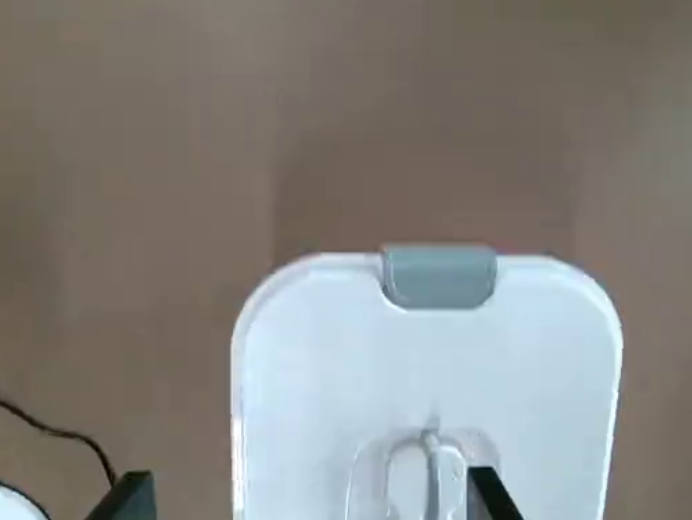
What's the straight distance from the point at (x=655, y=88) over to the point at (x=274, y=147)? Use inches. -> 12.7 inches
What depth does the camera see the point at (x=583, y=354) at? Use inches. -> 12.1 inches
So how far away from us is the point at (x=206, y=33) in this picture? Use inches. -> 16.7 inches
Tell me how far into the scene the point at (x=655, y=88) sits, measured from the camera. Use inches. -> 17.6 inches
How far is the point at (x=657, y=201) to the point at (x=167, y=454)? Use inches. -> 19.3 inches
